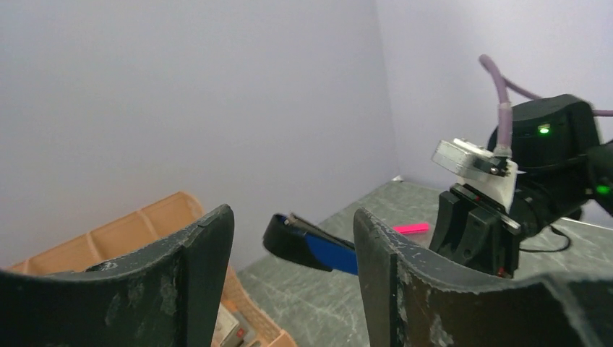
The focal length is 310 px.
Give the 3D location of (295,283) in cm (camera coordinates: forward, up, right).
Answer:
(68.3, -23.7, -2.3)

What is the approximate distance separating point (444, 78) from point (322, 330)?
0.688 m

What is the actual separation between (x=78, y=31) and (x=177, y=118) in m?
0.211

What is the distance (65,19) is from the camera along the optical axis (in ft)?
1.679

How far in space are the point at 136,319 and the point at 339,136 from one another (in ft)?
2.795

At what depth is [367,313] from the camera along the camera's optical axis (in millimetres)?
117

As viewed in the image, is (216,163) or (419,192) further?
(419,192)

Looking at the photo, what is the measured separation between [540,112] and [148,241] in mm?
589

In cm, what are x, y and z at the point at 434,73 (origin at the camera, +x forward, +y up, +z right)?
(84.1, 27.6, 34.8)

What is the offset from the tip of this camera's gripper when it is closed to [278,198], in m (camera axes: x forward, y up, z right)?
(0.658, -0.042, -0.064)

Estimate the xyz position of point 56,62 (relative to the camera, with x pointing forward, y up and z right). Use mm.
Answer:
(512, 188, -414)

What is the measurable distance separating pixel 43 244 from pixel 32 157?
152mm

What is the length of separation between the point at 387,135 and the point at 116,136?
2.504 feet

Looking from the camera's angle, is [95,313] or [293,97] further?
[293,97]

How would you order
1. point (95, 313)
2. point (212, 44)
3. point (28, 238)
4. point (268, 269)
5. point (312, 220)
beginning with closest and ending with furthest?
point (95, 313) < point (28, 238) < point (212, 44) < point (268, 269) < point (312, 220)

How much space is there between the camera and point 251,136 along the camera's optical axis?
0.734 metres

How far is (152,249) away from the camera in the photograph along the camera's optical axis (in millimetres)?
90

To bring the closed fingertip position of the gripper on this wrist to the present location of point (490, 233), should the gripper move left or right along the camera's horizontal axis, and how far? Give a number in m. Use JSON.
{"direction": "right", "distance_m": 0.172}

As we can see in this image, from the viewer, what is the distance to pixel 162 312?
0.076 m

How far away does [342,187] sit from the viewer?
0.931m

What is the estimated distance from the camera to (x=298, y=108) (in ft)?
2.619

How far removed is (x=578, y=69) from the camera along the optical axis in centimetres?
60.2

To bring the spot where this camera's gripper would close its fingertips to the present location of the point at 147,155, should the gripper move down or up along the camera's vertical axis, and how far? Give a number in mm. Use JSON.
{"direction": "up", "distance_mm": 58}

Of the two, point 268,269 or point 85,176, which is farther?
point 268,269

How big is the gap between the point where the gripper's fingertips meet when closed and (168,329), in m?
0.079

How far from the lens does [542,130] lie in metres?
0.282

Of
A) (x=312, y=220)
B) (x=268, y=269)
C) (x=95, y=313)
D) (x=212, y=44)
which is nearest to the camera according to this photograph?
(x=95, y=313)
